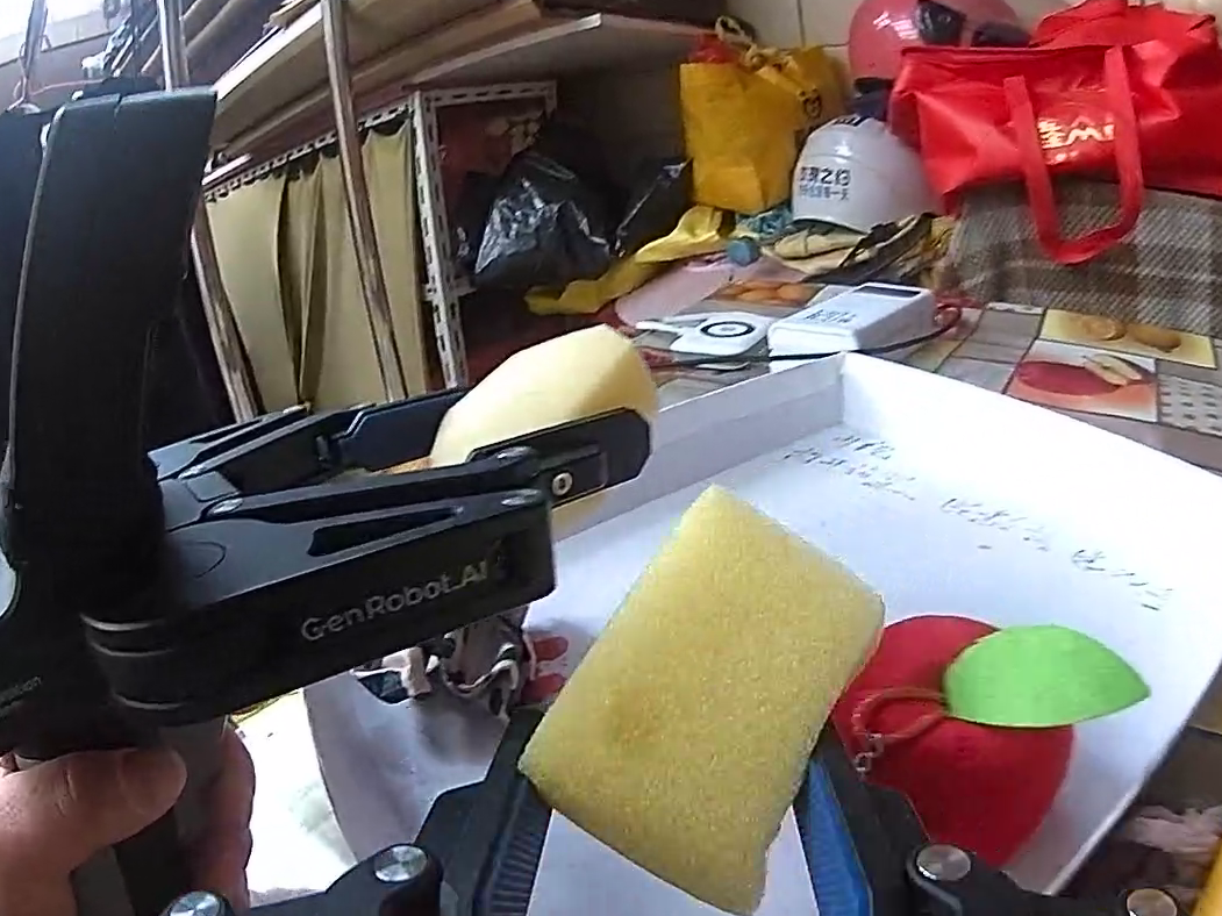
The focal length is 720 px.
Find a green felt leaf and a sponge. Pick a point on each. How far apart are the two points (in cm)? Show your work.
Green felt leaf: pixel (1024, 675), depth: about 13.7 cm
Sponge: pixel (676, 743), depth: about 10.5 cm
Offset in the image plane: about 7.4 cm
Depth offset = 13.7 - 10.5 = 3.2 cm
Distance = sqrt(offset in the image plane^2 + depth offset^2) = sqrt(7.4^2 + 3.2^2) = 8.1 cm
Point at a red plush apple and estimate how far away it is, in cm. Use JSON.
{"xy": [979, 785], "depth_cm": 13.1}
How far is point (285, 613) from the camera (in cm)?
9.6
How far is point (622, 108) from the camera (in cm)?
112.7
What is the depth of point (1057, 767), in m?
0.137
